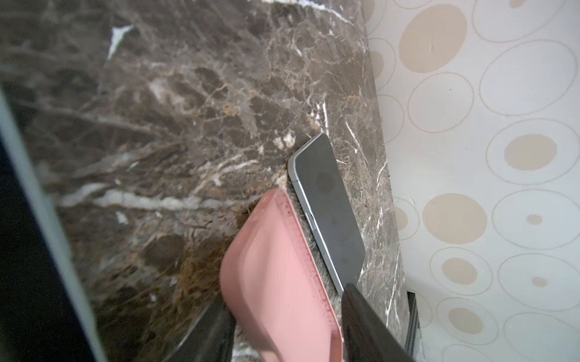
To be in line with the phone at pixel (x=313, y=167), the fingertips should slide 2.2 centimeters to the right.
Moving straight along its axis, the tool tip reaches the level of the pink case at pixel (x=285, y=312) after 1.4 centimeters.
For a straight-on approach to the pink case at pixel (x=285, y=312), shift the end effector 0.2 centimeters to the left and 3.5 centimeters down.
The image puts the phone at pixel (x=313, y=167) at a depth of 17.2 centimeters.
